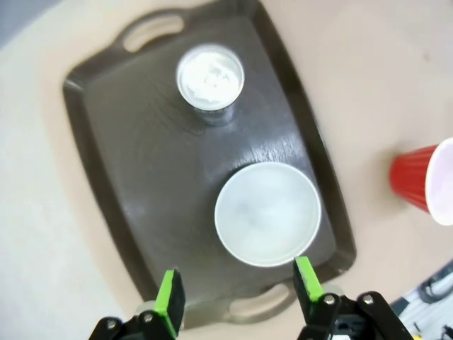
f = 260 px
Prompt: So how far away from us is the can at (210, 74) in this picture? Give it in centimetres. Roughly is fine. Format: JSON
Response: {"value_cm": 19}

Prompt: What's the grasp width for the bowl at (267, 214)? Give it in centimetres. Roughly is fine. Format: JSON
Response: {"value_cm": 12}

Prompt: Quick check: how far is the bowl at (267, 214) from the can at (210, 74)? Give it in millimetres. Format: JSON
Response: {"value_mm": 188}

